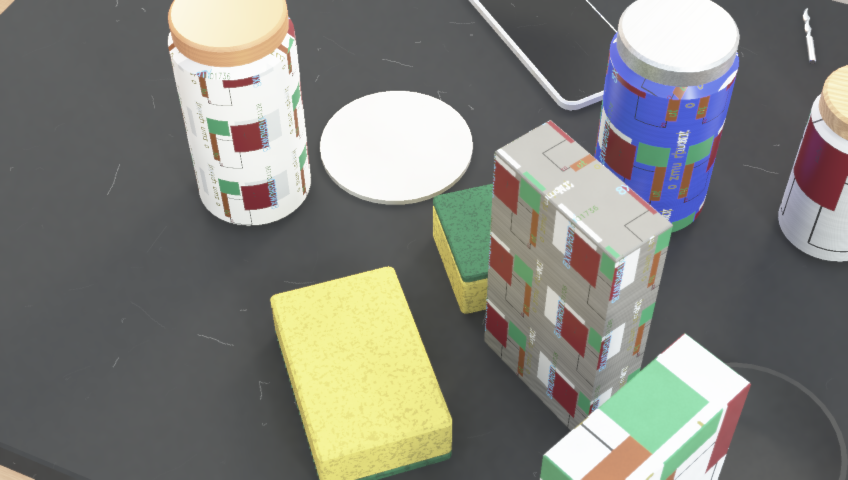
depth reading for the coaster seen at x=396, y=147: 847 mm
depth order the jar seen at x=668, y=101 vs the surface at x=734, y=132 - farther: the surface at x=734, y=132
lens-to-sponge seen at x=361, y=378 distance: 688 mm
depth to the surface at x=534, y=224: 626 mm
the surface at x=32, y=1 distance from viewpoint: 952 mm
the surface at x=238, y=65/the surface at x=478, y=179 closer to camera: the surface at x=238, y=65
3D distance between the coaster seen at x=396, y=147 and the sponge seen at x=361, y=378: 211 mm
